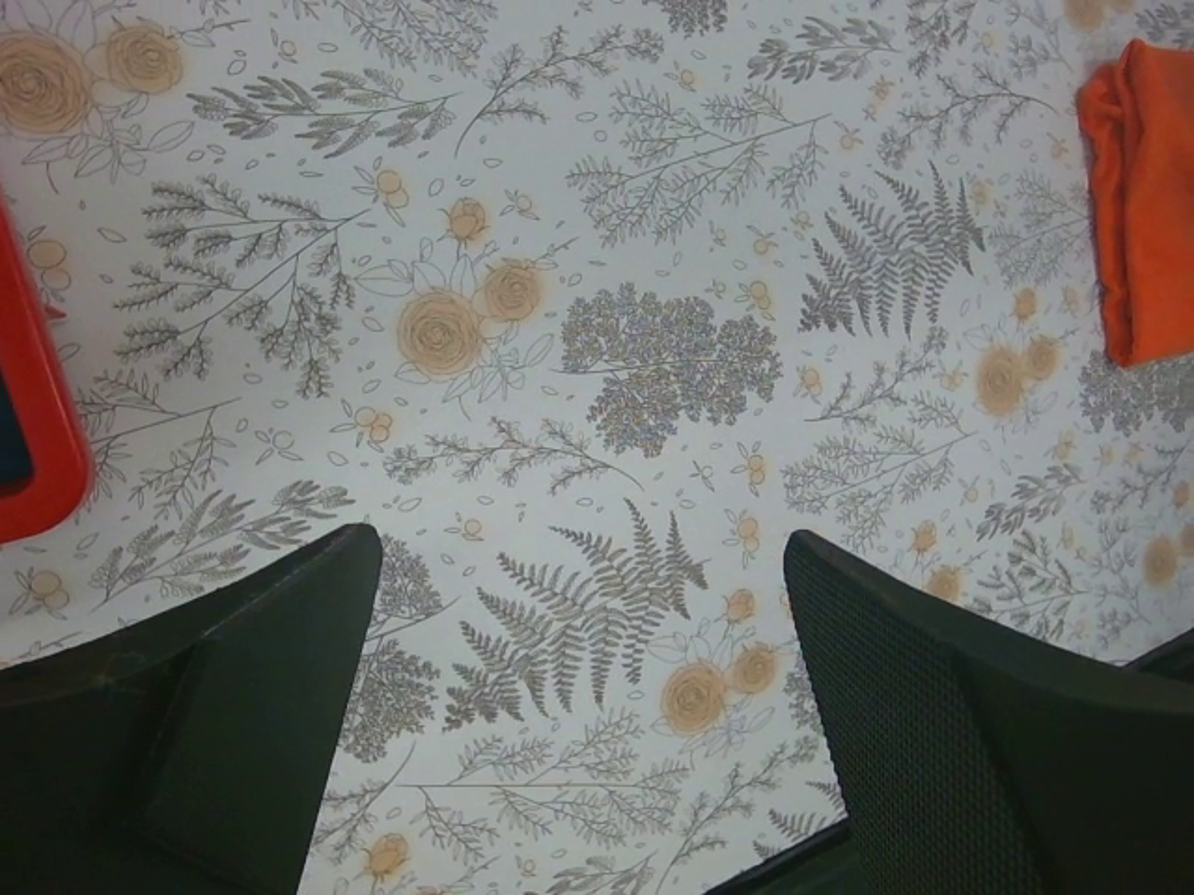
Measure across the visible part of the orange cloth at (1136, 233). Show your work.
Actual span ≈ 20.6 cm
Opposite edges: (1136, 41), (1136, 362)
Apparent span = 362 − 41 = 321 px
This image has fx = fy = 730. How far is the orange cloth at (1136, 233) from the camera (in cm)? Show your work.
Distance = focal length × actual span ÷ apparent span = 730 × 20.6 ÷ 321 = 46.8 cm
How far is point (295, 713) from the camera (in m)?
0.109
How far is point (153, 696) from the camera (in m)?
0.073
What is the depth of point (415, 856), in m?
0.351
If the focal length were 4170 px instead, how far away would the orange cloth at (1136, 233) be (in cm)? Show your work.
Distance = focal length × actual span ÷ apparent span = 4170 × 20.6 ÷ 321 = 267.6 cm
